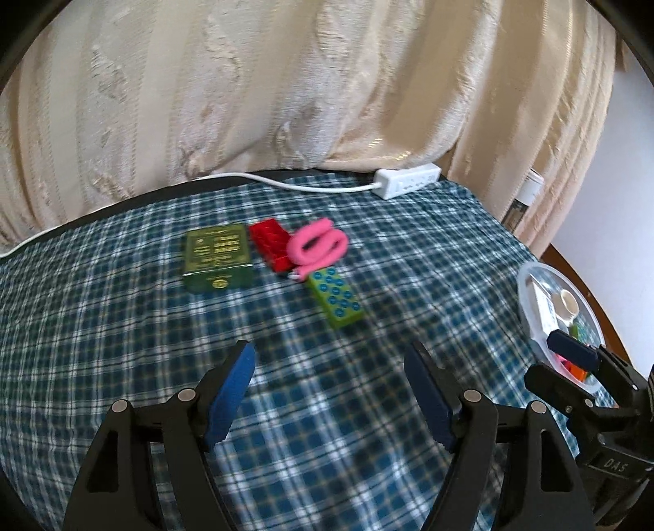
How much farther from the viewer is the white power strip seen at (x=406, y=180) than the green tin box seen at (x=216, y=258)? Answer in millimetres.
by 189mm
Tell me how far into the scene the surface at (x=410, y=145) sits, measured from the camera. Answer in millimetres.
Close to 371mm.
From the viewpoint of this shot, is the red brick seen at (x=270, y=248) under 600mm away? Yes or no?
yes
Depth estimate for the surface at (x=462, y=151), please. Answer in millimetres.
Looks like 526mm.
